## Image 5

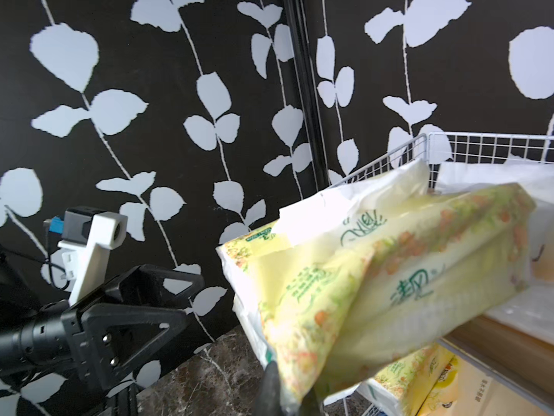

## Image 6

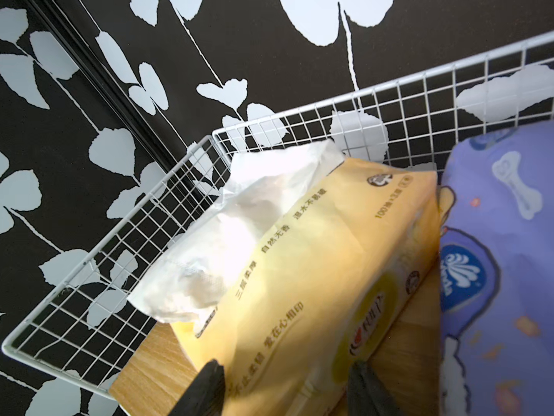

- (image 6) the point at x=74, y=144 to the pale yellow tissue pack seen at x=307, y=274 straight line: 24.9 inches
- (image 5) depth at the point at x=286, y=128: 29.4 inches
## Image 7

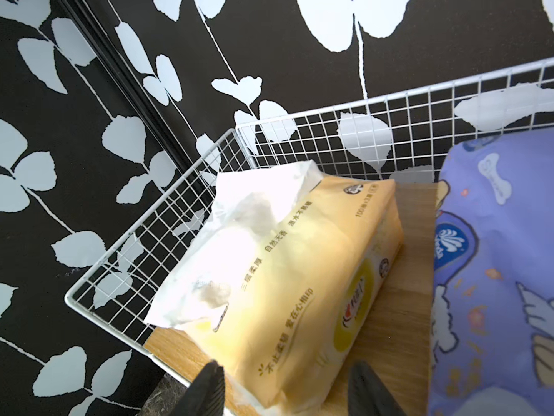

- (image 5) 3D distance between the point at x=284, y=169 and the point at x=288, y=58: 10.8 inches
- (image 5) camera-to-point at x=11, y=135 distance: 18.9 inches
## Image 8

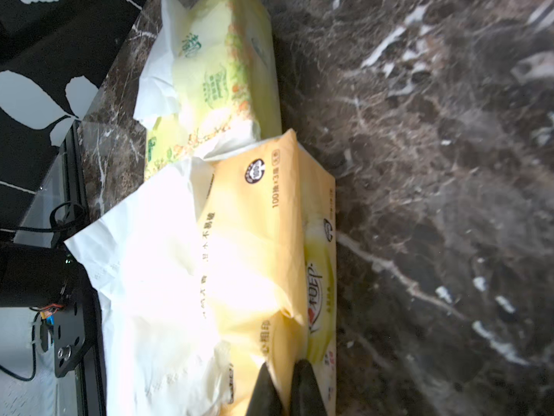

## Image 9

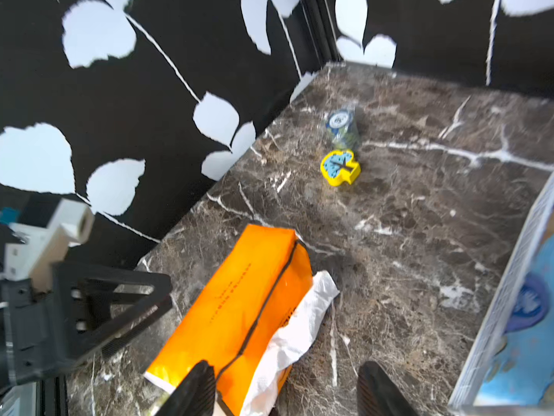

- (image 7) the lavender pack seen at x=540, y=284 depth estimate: 3.3 inches
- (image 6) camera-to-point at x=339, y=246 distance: 4.1 inches
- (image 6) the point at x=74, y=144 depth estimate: 21.4 inches
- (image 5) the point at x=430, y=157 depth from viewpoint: 20.4 inches
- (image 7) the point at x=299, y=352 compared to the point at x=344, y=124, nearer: the point at x=299, y=352
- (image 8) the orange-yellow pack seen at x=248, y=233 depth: 4.1 inches
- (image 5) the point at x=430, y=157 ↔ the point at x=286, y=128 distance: 15.0 inches
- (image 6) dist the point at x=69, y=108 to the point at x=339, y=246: 25.6 inches
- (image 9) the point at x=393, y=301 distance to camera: 10.2 inches
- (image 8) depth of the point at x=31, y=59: 16.6 inches
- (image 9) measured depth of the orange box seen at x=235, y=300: 8.4 inches
